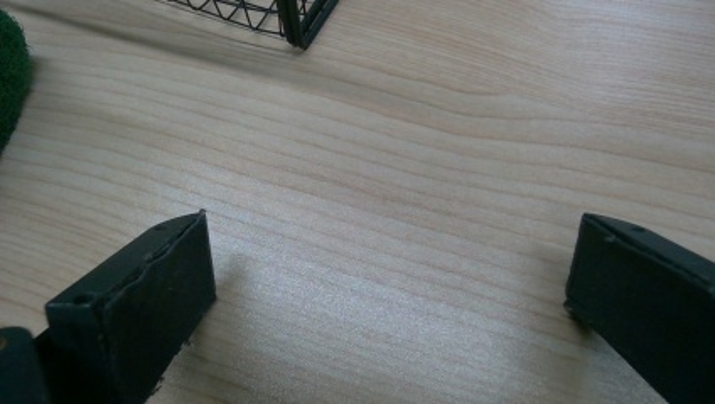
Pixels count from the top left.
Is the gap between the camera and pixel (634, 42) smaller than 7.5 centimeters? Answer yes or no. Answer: no
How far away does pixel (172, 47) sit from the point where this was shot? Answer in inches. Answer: about 5.4 inches
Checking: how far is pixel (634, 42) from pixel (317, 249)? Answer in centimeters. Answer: about 14.0 centimeters
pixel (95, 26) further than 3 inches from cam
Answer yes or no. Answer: yes
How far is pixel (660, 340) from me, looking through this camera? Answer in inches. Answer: about 2.4 inches
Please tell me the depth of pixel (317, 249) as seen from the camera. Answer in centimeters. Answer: about 10.1 centimeters
